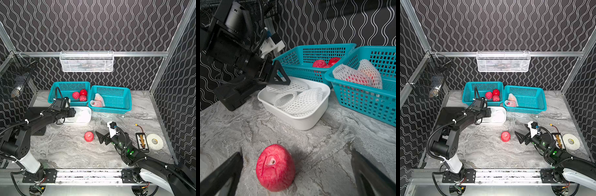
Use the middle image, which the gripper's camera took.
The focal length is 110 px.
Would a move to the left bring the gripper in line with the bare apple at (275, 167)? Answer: Yes.
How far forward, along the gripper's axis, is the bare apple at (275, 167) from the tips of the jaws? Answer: Along the tool axis, the bare apple at (275, 167) sits beyond the tool tip by 0.06 meters.
